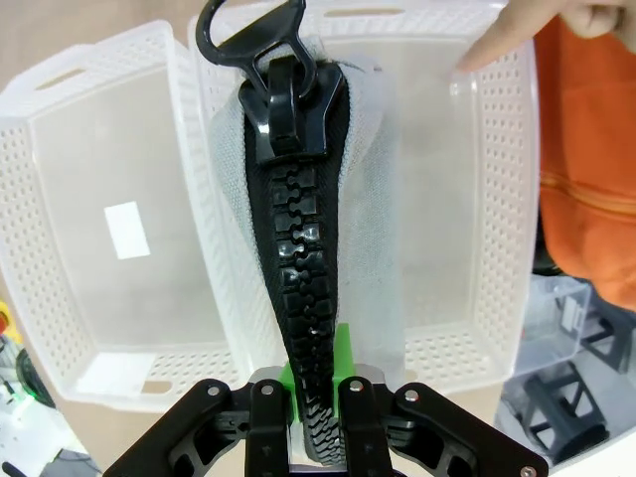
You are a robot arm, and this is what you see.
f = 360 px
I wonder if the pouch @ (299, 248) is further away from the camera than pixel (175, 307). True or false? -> false
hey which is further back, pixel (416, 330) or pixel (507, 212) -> pixel (416, 330)
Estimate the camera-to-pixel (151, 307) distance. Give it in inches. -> ~12.4 inches
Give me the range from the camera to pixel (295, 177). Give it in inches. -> ~3.6 inches
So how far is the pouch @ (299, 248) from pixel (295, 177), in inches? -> ~0.7 inches
